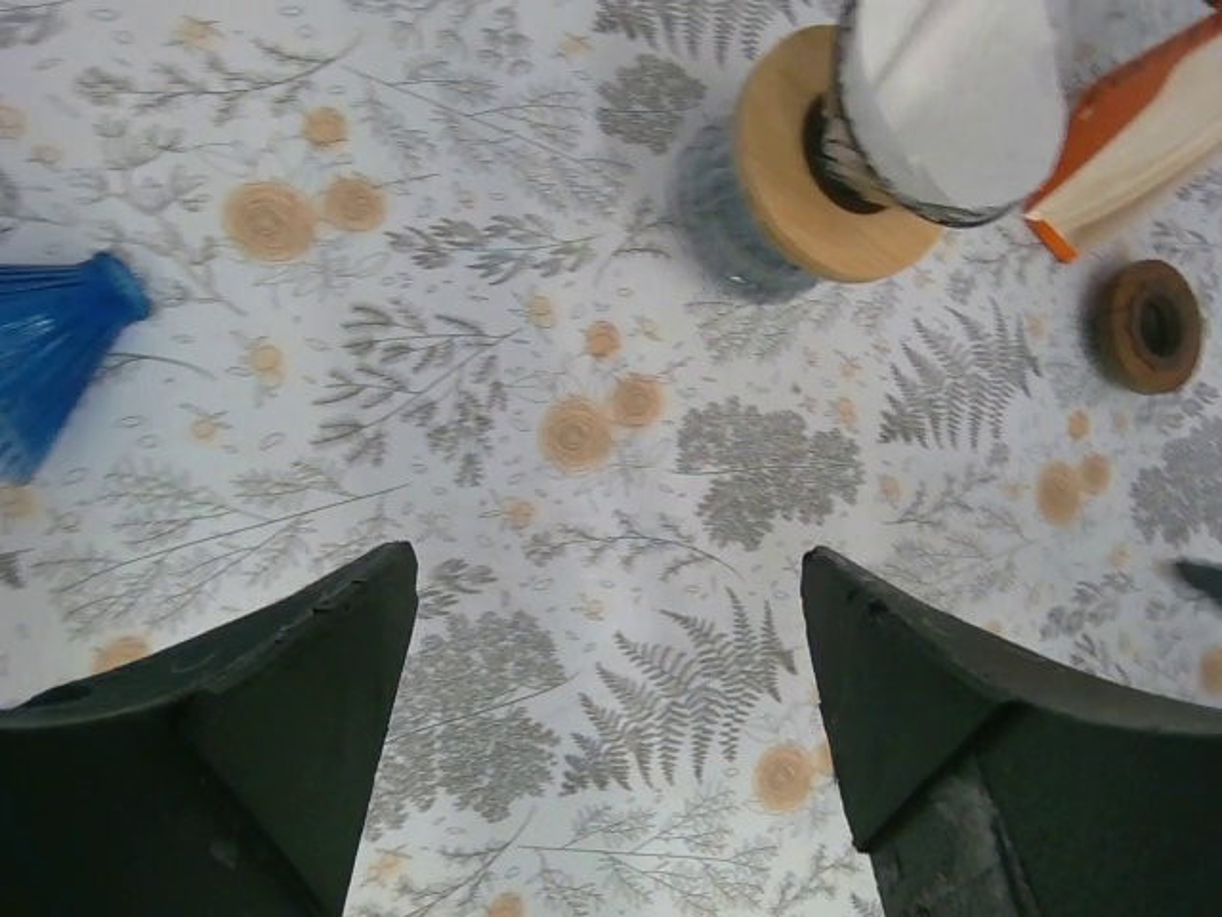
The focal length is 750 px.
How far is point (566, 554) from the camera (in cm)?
39.8
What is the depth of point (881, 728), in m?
0.104
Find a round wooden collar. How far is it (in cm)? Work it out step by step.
Position in the image: (1148, 319)
Opposite edges: (1148, 260), (1148, 392)
Apparent size = 392 - 260 = 132 px
Real size ≈ 9.8 cm
Depth = focal length * real size / apparent size = 750 * 9.8 / 132 = 55.7 cm
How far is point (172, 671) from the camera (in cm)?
8.2
